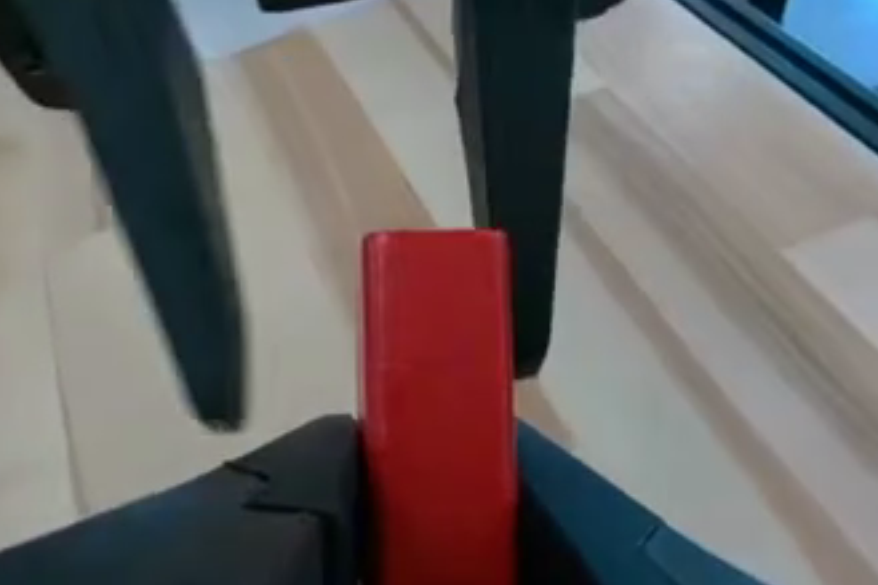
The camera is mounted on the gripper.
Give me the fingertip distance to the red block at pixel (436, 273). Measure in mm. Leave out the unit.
34
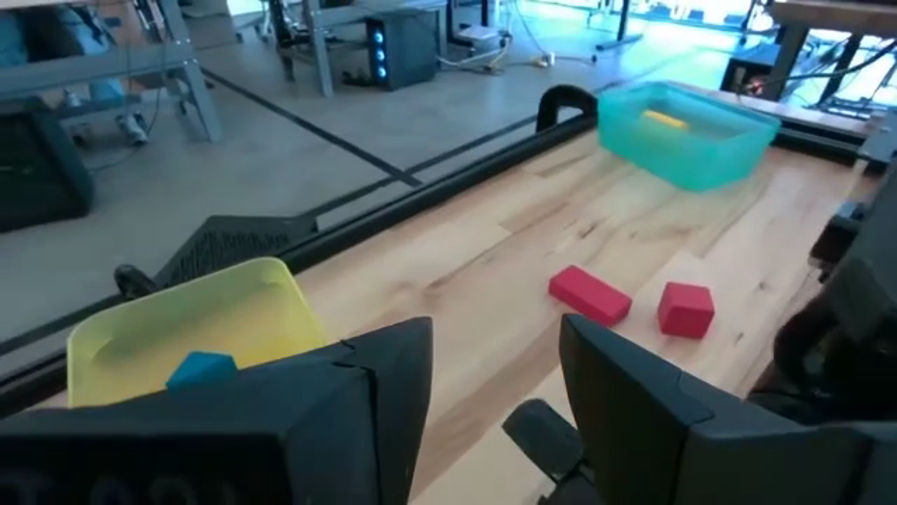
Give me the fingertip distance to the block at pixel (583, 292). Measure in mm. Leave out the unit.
276
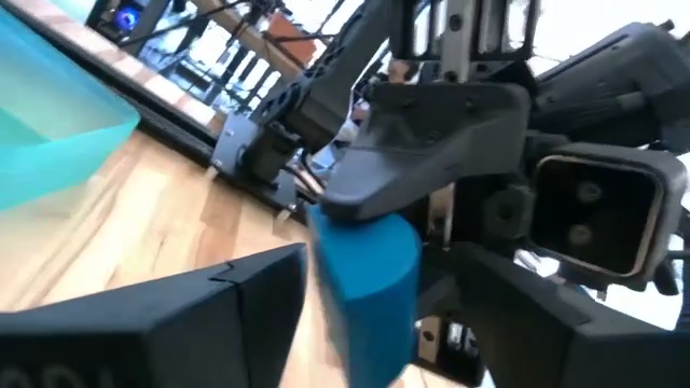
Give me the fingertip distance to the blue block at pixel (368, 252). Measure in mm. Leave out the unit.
38
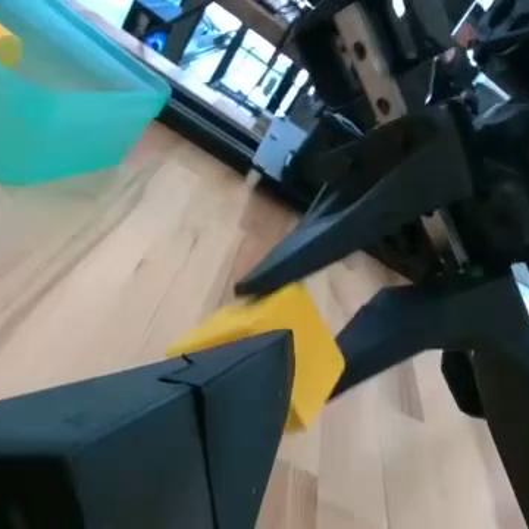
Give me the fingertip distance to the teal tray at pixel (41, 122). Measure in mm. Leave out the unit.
227
